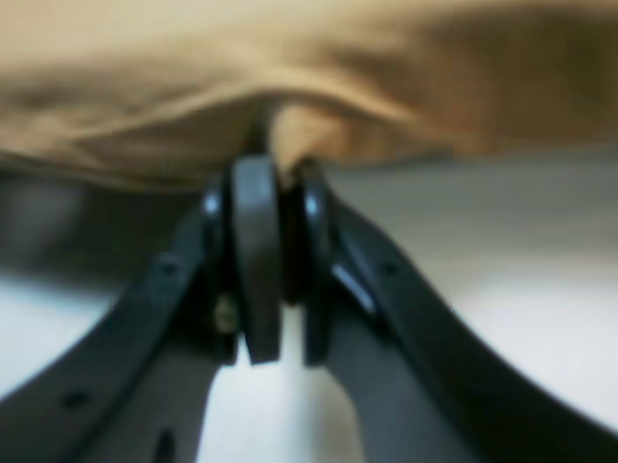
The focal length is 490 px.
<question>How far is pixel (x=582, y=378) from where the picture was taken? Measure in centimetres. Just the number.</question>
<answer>13.5</answer>
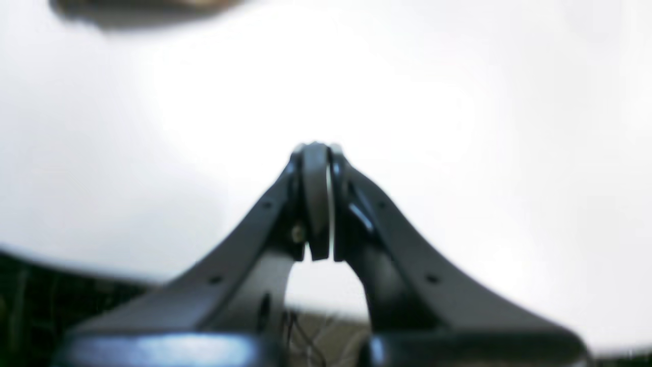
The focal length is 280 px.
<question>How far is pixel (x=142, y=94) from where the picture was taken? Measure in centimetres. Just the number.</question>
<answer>21.4</answer>
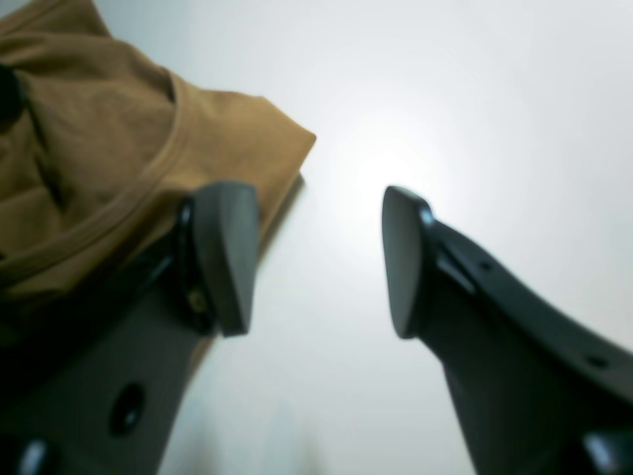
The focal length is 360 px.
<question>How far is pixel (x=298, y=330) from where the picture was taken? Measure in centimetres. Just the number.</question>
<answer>20.8</answer>
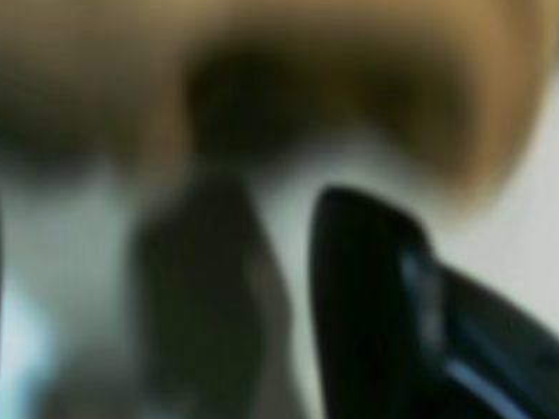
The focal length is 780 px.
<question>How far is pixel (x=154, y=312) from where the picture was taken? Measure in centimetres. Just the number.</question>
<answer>12.5</answer>
